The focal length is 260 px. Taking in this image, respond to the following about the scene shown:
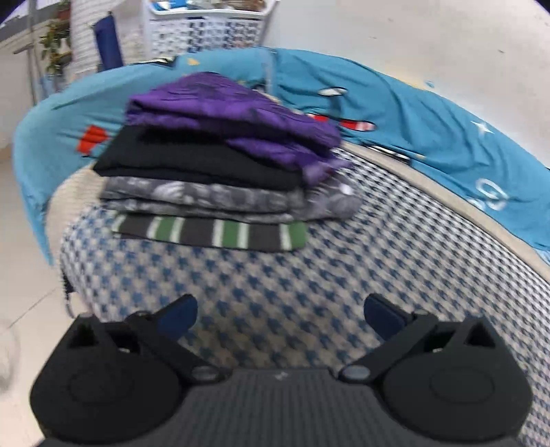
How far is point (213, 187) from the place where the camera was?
0.255 meters

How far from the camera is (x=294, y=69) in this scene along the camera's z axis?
0.523 m

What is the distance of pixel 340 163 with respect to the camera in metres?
0.254

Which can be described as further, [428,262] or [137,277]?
[428,262]

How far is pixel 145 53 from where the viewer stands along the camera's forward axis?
389 millimetres

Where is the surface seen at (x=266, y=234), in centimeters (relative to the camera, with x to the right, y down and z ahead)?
(-1.6, -0.3, 29.6)

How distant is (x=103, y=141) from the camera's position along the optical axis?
331 millimetres

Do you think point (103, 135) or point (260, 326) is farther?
point (103, 135)

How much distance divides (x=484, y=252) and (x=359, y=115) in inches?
14.71

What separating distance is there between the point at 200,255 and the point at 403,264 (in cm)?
25.5

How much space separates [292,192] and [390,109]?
35.0cm

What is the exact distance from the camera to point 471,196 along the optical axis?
0.398 m

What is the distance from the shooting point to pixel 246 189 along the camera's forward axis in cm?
26.2

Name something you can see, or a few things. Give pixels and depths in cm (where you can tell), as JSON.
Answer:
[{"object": "purple folded garment", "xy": [226, 110], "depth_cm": 22.5}, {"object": "black folded garment", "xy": [193, 158], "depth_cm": 25.0}, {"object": "potted green plant", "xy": [55, 45]}, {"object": "grey patterned folded garment", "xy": [220, 201], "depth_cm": 25.7}, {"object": "white wall", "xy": [412, 37], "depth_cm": 38.6}, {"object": "white plastic laundry basket", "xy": [206, 24], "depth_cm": 42.8}]

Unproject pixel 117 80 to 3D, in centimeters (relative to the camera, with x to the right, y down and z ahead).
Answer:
(-26.4, -25.3, 29.4)

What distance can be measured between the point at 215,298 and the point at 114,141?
0.747 ft

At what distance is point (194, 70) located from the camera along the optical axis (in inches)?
15.54

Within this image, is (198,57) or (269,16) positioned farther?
(269,16)
